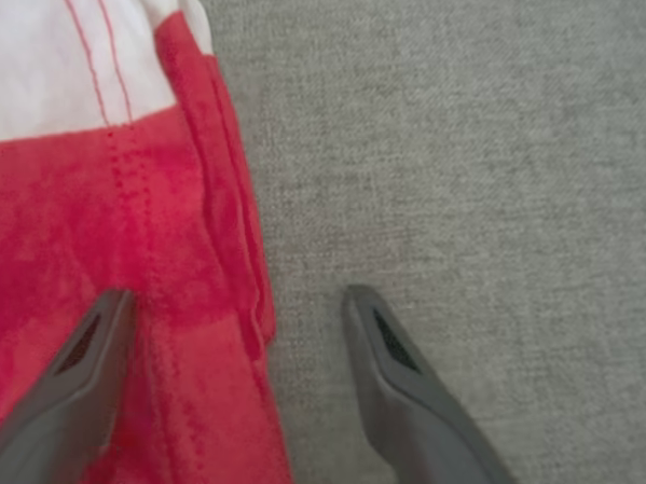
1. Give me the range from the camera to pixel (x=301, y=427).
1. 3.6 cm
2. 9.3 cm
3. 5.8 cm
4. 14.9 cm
2. 9.3 cm
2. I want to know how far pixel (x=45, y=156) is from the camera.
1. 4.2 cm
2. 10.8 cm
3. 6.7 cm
2. 10.8 cm
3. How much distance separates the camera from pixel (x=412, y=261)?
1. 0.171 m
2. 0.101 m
2. 0.101 m
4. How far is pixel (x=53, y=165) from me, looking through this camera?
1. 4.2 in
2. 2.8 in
1. 4.2 in
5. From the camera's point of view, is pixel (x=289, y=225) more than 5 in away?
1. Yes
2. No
2. No
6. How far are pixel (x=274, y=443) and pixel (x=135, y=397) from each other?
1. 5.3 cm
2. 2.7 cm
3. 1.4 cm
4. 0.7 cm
2. 2.7 cm
